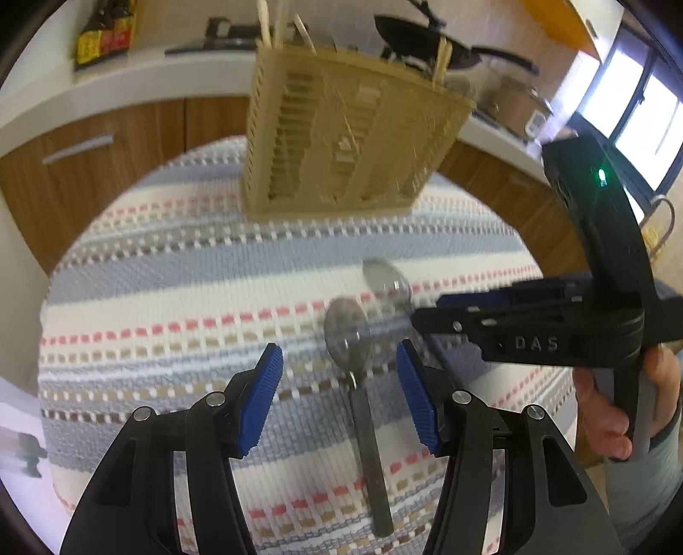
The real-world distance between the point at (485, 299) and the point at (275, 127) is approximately 7.5 in.
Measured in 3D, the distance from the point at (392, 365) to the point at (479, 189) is 23.6 in.
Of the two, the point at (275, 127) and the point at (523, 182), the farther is the point at (523, 182).
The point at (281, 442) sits 5.2 in from the camera.
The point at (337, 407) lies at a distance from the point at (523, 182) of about 31.3 in.
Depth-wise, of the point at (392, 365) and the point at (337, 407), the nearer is the point at (337, 407).
